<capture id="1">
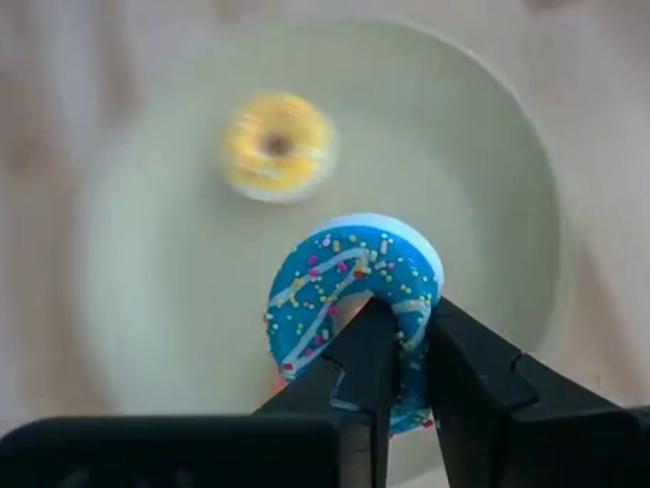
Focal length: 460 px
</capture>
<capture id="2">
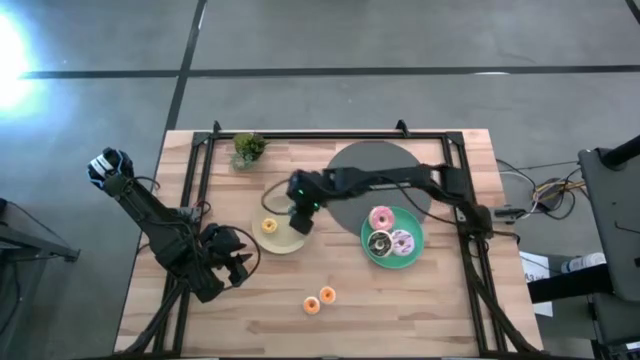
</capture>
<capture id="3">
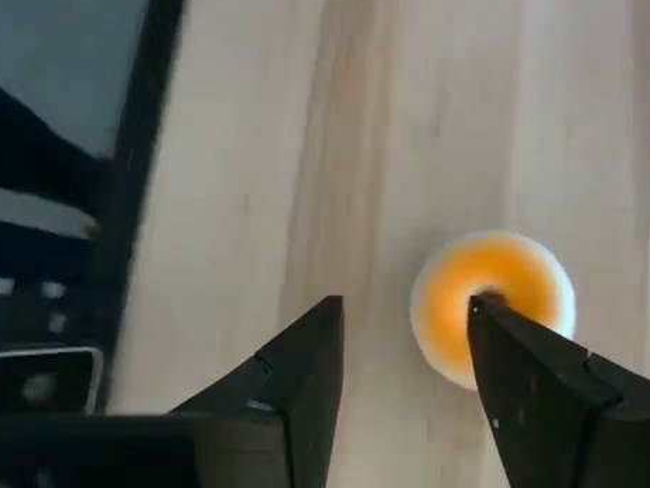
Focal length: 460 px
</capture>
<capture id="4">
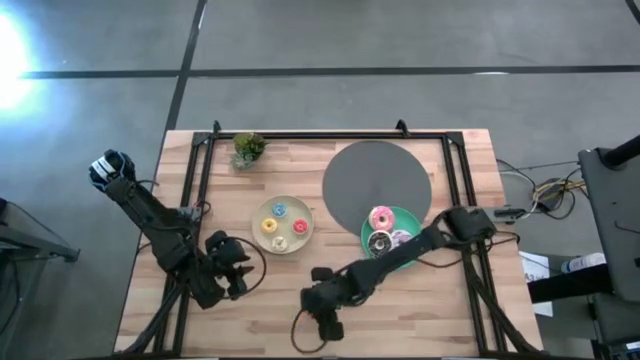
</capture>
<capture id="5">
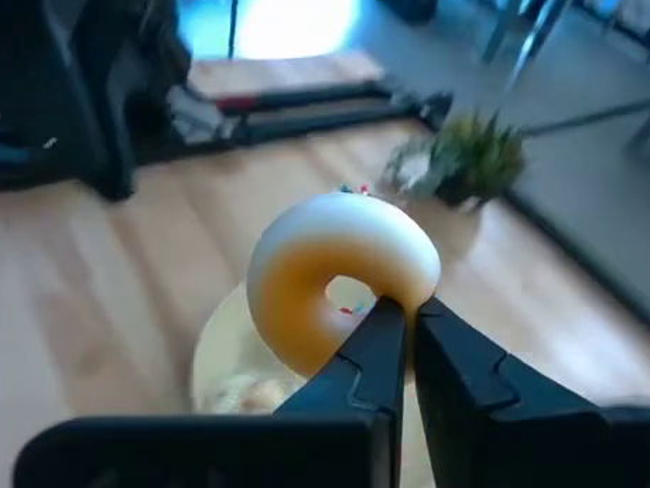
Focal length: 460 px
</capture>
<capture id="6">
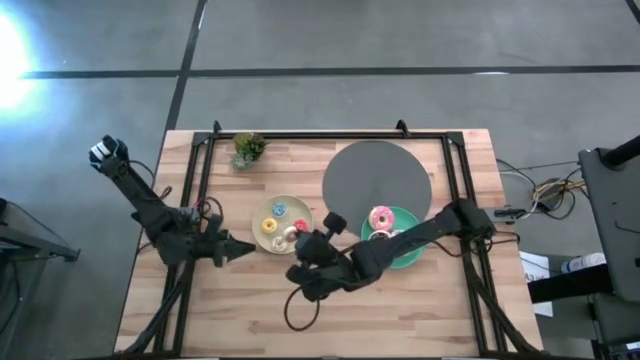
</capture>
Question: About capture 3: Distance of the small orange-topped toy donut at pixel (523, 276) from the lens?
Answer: 0.12 meters

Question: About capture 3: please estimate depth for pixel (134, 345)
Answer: 0.18 meters

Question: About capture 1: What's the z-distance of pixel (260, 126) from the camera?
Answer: 0.20 meters

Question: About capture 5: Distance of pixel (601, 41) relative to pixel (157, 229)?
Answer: 4.52 meters

